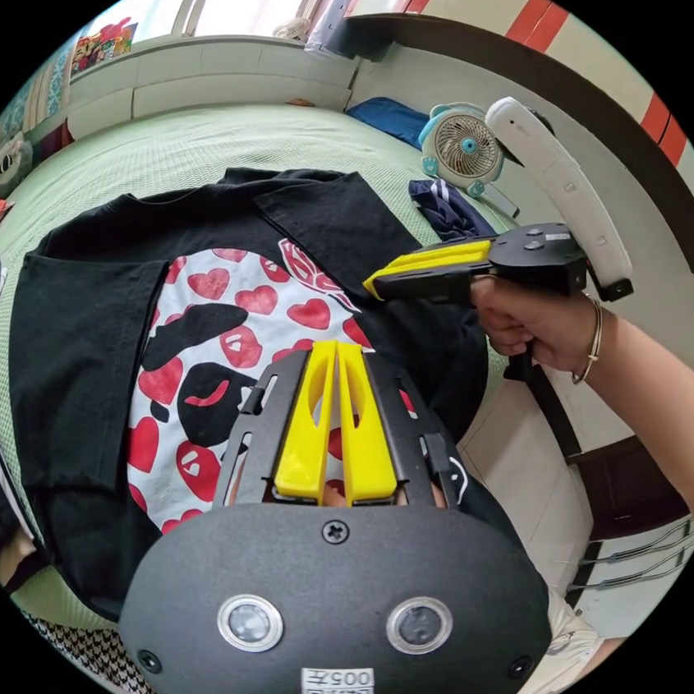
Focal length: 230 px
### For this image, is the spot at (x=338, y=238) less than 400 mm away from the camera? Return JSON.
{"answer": true}

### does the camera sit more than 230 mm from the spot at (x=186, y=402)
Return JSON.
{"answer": false}

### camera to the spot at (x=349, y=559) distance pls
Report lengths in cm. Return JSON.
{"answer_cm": 3.9}

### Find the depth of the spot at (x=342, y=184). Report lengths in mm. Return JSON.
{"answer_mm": 333}

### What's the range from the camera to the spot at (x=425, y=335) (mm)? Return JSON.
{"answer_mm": 240}

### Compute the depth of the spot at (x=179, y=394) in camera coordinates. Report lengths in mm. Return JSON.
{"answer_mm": 143}

